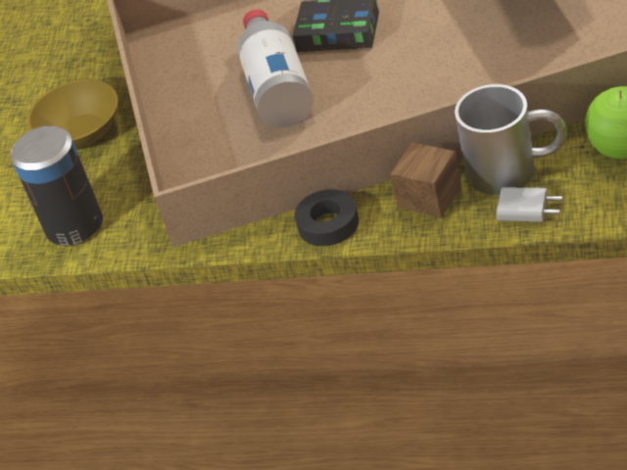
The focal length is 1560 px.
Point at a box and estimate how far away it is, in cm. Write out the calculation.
Location: (335, 24)
Endpoints: (295, 25), (376, 25)
Apparent span = 376 - 295 = 81 px
Physical span ≈ 9.6 cm
Distance from the camera = focal length × physical span / apparent span = 1560 × 9.6 / 81 = 184.9 cm
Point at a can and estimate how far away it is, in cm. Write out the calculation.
Location: (57, 185)
Endpoints: (32, 129), (82, 241)
Apparent span = √((82 - 32)² + (241 - 129)²) = 123 px
Physical span ≈ 13.2 cm
Distance from the camera = focal length × physical span / apparent span = 1560 × 13.2 / 123 = 167.4 cm
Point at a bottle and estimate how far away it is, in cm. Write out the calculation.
Location: (273, 71)
Endpoints: (246, 77), (298, 58)
Apparent span = √((298 - 246)² + (77 - 58)²) = 55 px
Physical span ≈ 6.1 cm
Distance from the camera = focal length × physical span / apparent span = 1560 × 6.1 / 55 = 173.0 cm
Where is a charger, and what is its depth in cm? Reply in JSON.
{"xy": [524, 205], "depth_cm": 157.6}
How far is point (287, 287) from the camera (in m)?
2.71
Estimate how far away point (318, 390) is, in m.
2.54
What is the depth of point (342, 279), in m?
2.70
